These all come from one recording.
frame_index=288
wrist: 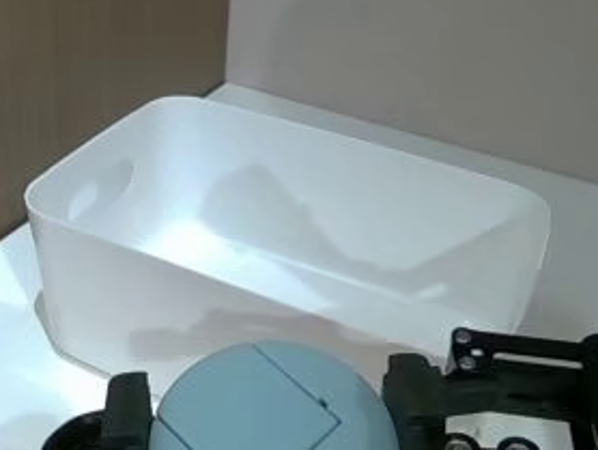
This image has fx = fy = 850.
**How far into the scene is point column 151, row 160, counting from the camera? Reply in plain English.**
Roughly 64.2 cm.

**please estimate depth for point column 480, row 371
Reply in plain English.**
About 26.0 cm from the camera.

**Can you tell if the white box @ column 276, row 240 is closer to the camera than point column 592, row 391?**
no

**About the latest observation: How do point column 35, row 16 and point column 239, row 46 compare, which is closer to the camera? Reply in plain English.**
Point column 35, row 16, I think.

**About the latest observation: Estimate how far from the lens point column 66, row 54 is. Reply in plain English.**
65.6 cm from the camera.

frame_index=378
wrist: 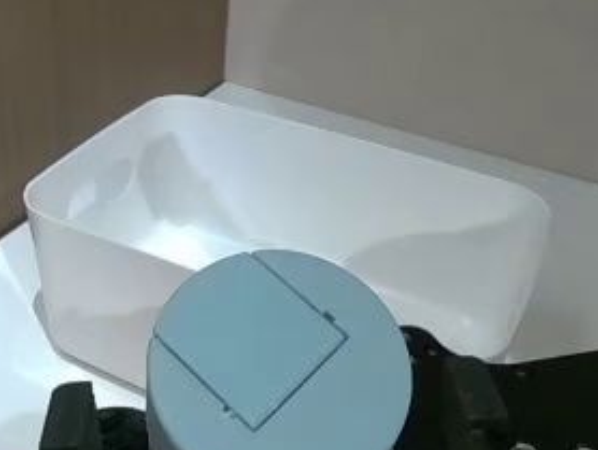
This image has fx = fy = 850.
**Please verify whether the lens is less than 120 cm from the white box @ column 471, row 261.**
yes

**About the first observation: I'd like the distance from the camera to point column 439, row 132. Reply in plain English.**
I'd say 85.2 cm.

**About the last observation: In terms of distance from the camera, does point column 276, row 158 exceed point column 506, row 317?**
yes

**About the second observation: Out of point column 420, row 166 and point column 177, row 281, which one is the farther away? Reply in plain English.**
It's point column 420, row 166.

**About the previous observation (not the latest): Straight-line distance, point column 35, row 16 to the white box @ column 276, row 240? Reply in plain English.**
The distance is about 25.0 cm.

